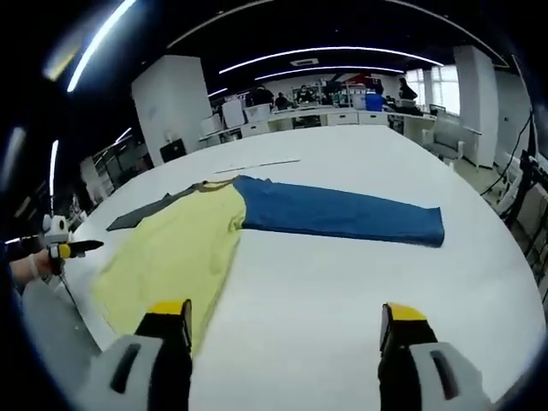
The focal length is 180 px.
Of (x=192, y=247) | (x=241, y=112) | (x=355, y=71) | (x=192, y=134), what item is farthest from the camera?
(x=355, y=71)

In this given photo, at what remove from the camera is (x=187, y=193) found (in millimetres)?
446

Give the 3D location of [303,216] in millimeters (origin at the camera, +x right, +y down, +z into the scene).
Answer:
(30, -4, 264)

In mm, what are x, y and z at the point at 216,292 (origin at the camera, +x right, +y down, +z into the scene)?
(-74, 81, 180)

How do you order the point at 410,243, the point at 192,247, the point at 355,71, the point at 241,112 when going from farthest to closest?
the point at 355,71 → the point at 241,112 → the point at 192,247 → the point at 410,243

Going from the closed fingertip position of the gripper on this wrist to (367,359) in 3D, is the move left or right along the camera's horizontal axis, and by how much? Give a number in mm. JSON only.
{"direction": "right", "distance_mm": 56}

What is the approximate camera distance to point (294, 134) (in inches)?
33.76

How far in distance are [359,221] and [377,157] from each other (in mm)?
294

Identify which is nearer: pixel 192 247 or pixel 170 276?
pixel 170 276

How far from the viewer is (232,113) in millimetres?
2029

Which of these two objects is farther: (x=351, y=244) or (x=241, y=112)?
(x=241, y=112)

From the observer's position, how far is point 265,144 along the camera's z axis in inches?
29.59

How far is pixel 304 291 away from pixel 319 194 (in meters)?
0.186

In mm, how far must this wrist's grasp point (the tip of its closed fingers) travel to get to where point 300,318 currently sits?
38

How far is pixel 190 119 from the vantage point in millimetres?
2243

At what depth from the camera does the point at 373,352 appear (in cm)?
10.2

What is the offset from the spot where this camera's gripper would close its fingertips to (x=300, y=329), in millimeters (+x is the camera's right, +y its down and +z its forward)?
(4, 40, 8)

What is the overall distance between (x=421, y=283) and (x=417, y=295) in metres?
0.016

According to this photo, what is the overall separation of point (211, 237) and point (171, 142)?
8.630 feet

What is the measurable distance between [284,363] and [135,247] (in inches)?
14.08

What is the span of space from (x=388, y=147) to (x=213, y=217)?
54.9cm

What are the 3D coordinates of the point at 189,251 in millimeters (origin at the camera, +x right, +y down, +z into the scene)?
(-139, 48, 243)

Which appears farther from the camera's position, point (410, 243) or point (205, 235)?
point (205, 235)

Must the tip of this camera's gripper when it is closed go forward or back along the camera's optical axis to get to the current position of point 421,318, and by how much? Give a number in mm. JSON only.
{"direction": "back", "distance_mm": 61}

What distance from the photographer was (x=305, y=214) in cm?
26.7

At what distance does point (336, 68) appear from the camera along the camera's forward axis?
14.000ft

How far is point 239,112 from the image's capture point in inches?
79.76
